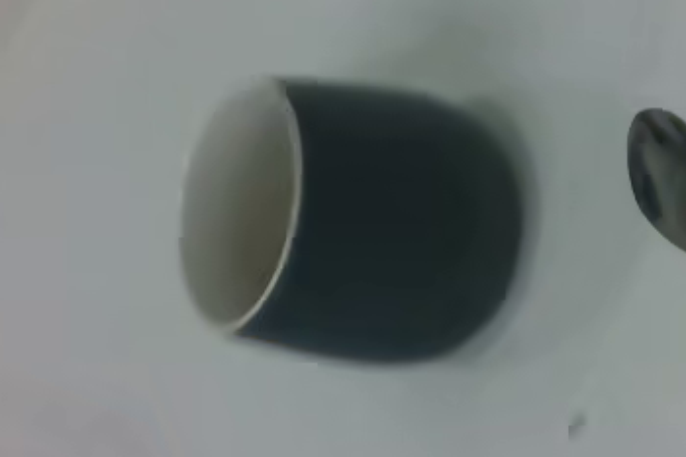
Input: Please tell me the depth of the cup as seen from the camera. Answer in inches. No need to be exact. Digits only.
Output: 14
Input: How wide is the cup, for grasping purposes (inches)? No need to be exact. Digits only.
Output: 4
